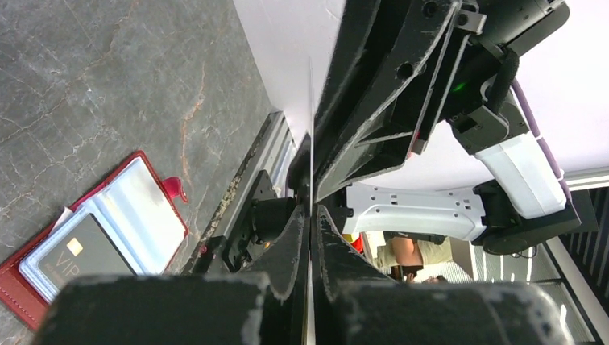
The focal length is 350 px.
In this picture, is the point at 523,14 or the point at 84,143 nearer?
the point at 523,14

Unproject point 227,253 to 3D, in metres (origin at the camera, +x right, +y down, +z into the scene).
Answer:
(-0.098, 0.103, 0.449)

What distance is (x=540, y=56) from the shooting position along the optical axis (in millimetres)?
588

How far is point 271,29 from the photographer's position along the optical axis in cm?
64.9

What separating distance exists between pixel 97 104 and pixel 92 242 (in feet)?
0.384

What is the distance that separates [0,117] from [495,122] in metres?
0.360

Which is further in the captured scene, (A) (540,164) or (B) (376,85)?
(A) (540,164)

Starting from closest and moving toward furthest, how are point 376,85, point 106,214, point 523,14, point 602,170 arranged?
point 376,85, point 523,14, point 106,214, point 602,170

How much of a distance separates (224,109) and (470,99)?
346mm

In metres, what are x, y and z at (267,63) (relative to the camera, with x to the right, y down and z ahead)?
(-0.073, -0.215, 0.686)

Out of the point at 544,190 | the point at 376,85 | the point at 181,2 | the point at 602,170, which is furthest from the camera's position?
the point at 602,170

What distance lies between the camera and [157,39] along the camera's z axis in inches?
15.39

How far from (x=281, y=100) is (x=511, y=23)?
0.534 metres

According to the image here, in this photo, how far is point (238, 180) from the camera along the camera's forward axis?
0.526m

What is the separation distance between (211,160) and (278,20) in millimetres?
328

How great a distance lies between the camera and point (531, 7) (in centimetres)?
22.8

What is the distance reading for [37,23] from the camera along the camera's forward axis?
26.0 cm

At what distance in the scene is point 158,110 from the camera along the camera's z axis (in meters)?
0.374

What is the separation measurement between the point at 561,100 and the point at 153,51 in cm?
69.4

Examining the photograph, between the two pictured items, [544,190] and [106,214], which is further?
[544,190]

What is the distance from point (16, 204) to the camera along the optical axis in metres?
0.228

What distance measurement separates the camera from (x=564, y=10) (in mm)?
235

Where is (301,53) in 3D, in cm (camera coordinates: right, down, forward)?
(-0.5, -22.8, 66.6)
